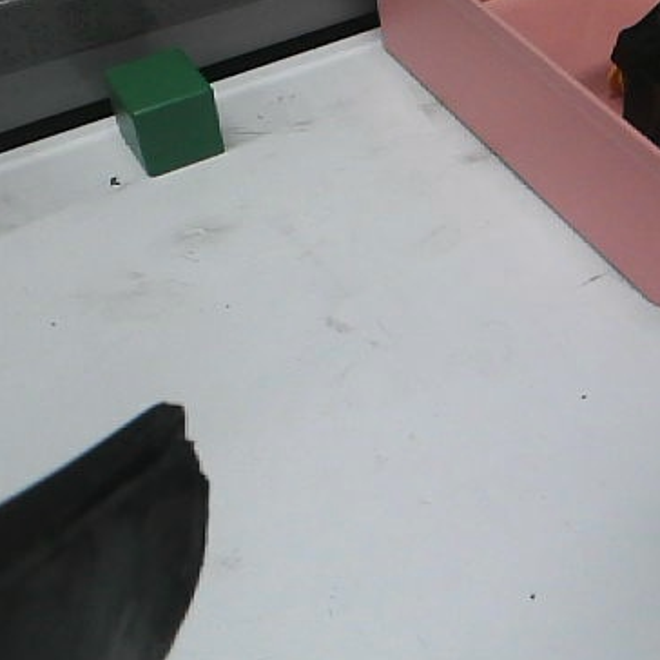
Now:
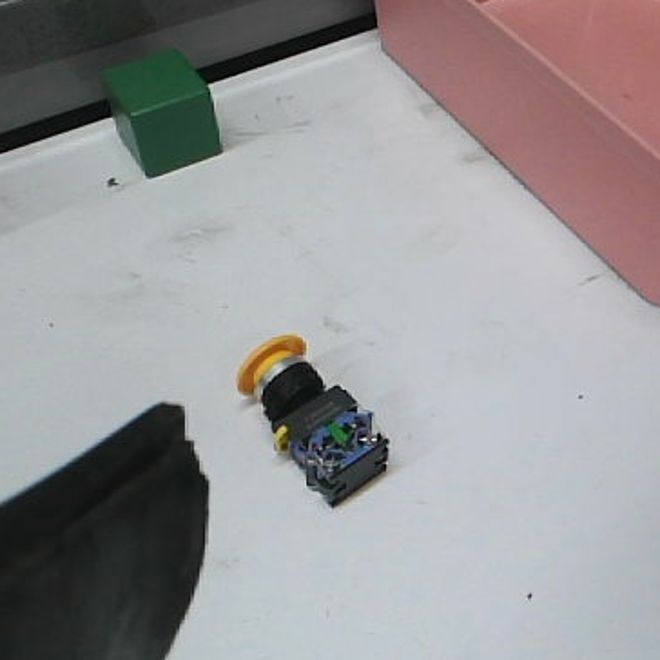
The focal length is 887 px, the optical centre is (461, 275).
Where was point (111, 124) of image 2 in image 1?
[113, 122]
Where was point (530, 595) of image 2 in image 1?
[533, 596]
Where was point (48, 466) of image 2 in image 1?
[49, 466]
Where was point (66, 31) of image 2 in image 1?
[68, 30]
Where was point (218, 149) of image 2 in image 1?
[220, 148]
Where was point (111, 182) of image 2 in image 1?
[113, 181]
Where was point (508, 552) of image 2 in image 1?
[510, 552]
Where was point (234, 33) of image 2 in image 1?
[236, 32]
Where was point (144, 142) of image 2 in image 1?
[146, 141]
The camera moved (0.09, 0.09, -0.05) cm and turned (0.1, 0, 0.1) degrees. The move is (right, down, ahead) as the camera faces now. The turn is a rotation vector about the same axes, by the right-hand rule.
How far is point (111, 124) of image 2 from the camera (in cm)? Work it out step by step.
Match in image 1: (113, 122)
Lens distortion: small
With the camera's turn undone = (113, 122) rotated by (-0.1, 0, -0.1) degrees = (113, 124)
Shift in x = 113 − 111 = 2 px, too small to triangulate
Depth by eye ≈ 56.1 cm
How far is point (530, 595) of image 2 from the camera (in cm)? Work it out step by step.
Match in image 1: (533, 596)
Lens distortion: small
With the camera's turn undone = (533, 596) rotated by (-0.1, 0, -0.1) degrees = (534, 598)
Shift in x = 534 − 530 = 4 px, too small to triangulate
Depth by eye ≈ 38.3 cm
